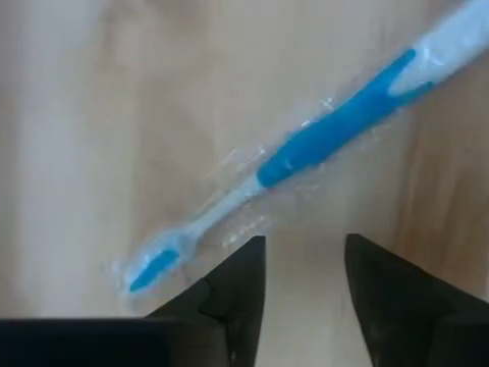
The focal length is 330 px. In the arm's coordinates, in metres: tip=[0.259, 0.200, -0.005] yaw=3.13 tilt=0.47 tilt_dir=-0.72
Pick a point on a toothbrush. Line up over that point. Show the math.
Toothbrush: at (486, 19)
Going straight down, the gripper lands at: (315, 240)
Offset right in the picture ≈ 0.050 m
Offset up in the picture ≈ 0.069 m
Picture right, in the arm's axes = (cos(yaw), sin(yaw)) = (cos(3.13), sin(3.13)) = (-1.000, 0.012)
Picture up, in the arm's axes = (-sin(yaw), cos(yaw)) = (-0.012, -1.000)
Move = offset right × picture right + offset up × picture up = 0.050 × (-1.000, 0.012) + 0.069 × (-0.012, -1.000) = (-0.051, -0.068) m
New position = tip + move = (0.259, 0.200) + (-0.051, -0.068) = (0.208, 0.132) m
Length of the move = √((-0.051)² + (-0.068)²) = 0.085 m
Lined up to begin with (within 0.02 m)? 0.085 ≥ 0.02, so no
